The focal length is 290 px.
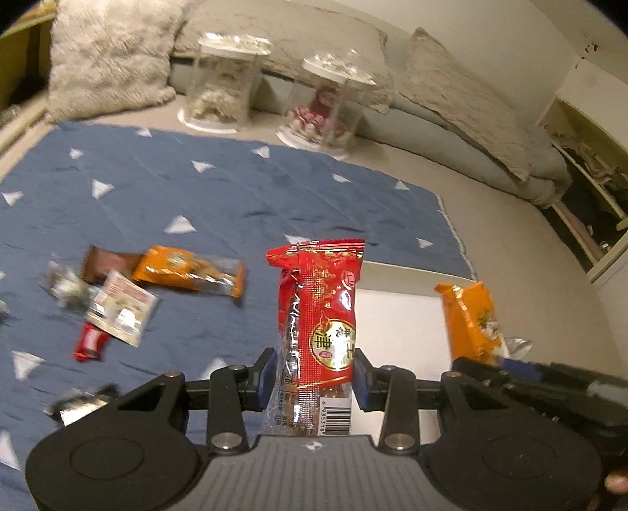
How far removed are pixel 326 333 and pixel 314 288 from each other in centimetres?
2.4

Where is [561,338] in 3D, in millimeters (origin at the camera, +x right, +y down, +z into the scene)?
(666, 136, 570)

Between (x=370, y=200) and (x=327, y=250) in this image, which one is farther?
(x=370, y=200)

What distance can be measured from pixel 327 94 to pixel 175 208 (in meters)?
0.477

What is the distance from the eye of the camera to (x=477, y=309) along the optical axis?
19.1 cm

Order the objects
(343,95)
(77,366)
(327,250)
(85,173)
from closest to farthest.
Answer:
(327,250) → (77,366) → (85,173) → (343,95)

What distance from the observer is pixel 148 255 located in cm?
31.7

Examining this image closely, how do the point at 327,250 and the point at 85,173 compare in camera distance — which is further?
the point at 85,173

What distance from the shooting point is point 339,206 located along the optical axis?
1.691 feet

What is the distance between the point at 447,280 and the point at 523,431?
416 millimetres

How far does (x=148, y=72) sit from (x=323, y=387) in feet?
2.582

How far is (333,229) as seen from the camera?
0.474 meters

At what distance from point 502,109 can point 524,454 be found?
140.7 cm

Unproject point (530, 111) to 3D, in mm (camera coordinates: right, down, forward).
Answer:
(1162, -943, 1034)

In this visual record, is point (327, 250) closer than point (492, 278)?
Yes

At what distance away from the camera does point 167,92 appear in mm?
588

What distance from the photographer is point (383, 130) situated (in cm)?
83.1

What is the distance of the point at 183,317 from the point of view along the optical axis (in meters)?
0.305

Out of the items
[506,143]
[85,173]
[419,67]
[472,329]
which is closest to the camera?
[472,329]

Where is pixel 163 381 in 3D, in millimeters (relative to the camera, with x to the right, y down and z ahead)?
(-51, 32, 87)

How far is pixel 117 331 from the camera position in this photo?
0.844ft

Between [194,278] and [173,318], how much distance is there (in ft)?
0.172

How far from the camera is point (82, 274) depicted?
0.872 ft
